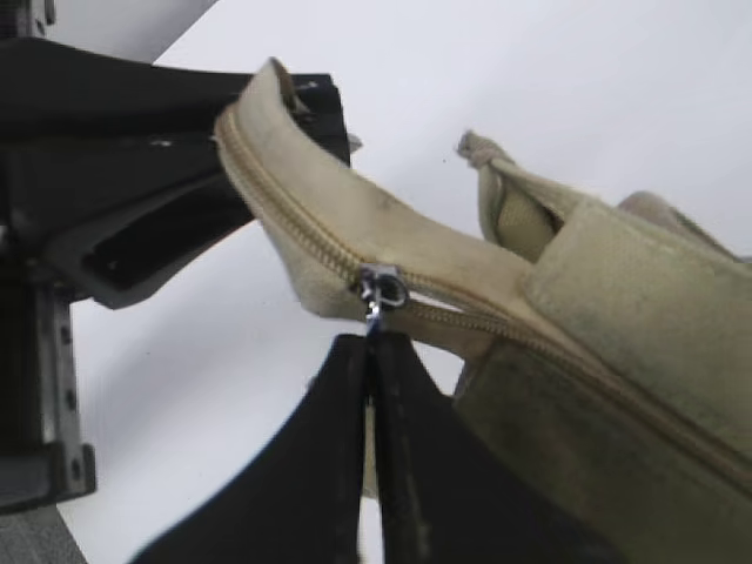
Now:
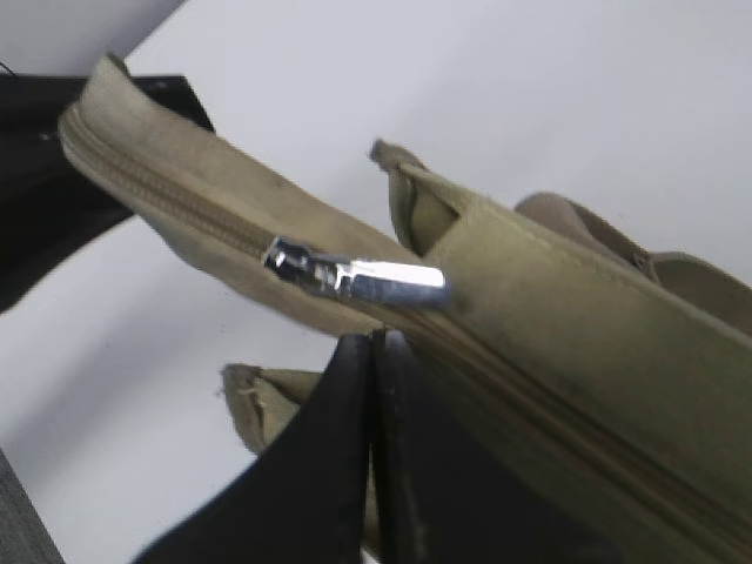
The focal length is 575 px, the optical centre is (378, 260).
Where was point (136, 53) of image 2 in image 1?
[164, 56]
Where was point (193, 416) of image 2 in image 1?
[223, 430]
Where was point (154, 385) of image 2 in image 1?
[182, 397]
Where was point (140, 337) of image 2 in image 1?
[167, 347]
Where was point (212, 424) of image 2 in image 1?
[243, 439]
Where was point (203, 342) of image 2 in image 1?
[234, 353]
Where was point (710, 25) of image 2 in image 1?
out of view
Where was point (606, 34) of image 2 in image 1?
[657, 39]
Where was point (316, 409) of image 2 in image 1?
on the gripper
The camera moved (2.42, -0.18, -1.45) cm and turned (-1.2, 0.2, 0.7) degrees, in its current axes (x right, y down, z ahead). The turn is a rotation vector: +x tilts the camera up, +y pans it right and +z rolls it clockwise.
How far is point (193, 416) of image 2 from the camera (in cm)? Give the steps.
Same point in image 1: (223, 430)
Lens distortion: small
Corrected for the turn = (223, 430) rotated by (1.2, -0.2, -0.7) degrees = (224, 419)
Disparity in x = 224 - 193 = 31 px
Pixels from centre = 224 - 378 = -154 px
Depth = (focal length × move right - pixels from centre × move ahead) / disparity = (575 × 2.42 - (-154) × (-1.45)) / 31 = (1391.5 - 223.3) / 31 = 1168.2 / 31 = 37.7 cm
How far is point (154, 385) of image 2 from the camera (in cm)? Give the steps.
Same point in image 1: (182, 397)
Lens distortion: small
Corrected for the turn = (182, 397) rotated by (1.2, -0.2, -0.7) degrees = (182, 387)
Disparity in x = 182 - 154 = 28 px
Pixels from centre = 182 - 378 = -196 px
Depth = (focal length × move right - pixels from centre × move ahead) / disparity = (575 × 2.42 - (-196) × (-1.45)) / 28 = (1391.5 - 284.2) / 28 = 1107.3 / 28 = 39.5 cm
